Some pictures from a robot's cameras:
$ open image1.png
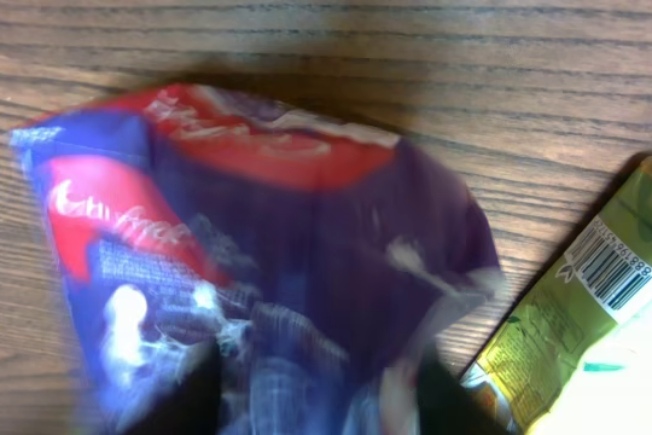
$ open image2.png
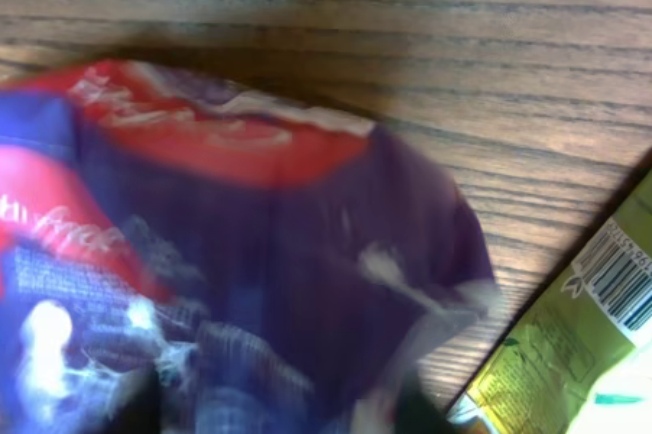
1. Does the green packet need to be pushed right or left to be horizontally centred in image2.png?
left
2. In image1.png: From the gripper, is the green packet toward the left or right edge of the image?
right
